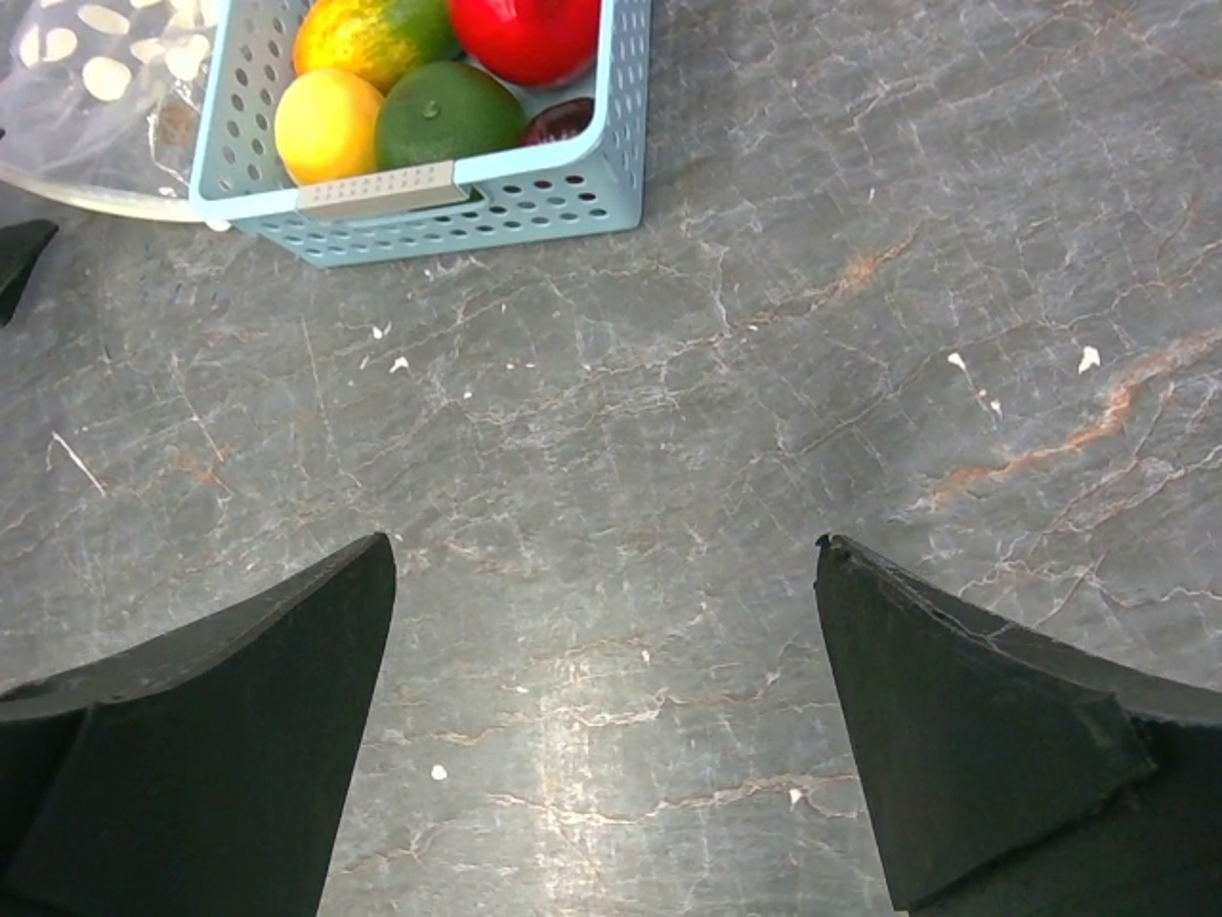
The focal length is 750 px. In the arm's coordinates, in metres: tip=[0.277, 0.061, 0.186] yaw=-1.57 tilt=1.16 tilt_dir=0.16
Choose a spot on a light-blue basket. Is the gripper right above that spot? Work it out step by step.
Light-blue basket: pixel (579, 186)
Going straight down, the gripper lands at: (742, 598)
Gap right in the picture ~ -0.055 m
Gap up in the picture ~ 0.172 m
Picture right, in the arm's axes = (cos(yaw), sin(yaw)) = (cos(-1.57), sin(-1.57)) = (0.001, -1.000)
Picture up, in the arm's axes = (-sin(yaw), cos(yaw)) = (1.000, 0.001)
Move = gap right * picture right + gap up * picture up = -0.055 * (0.001, -1.000) + 0.172 * (1.000, 0.001) = (0.172, 0.055) m
Goal = tip + move = (0.277, 0.061) + (0.172, 0.055) = (0.449, 0.116) m
Distance to move = sqrt(0.172**2 + 0.055**2) = 0.181 m
Lined up (within 0.02 m)? 0.181 >= 0.02, so no
